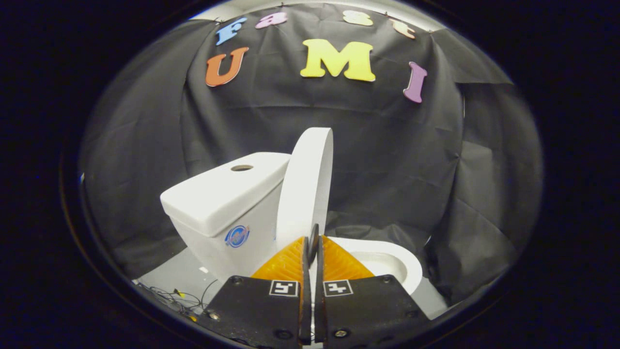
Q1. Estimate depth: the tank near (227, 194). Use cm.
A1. 19.5

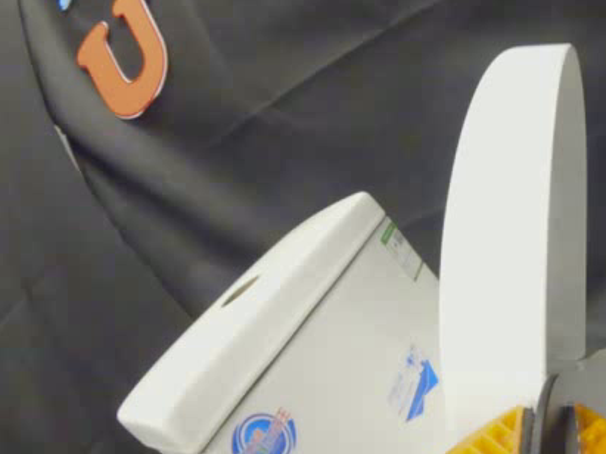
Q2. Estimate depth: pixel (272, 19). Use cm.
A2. 91.0

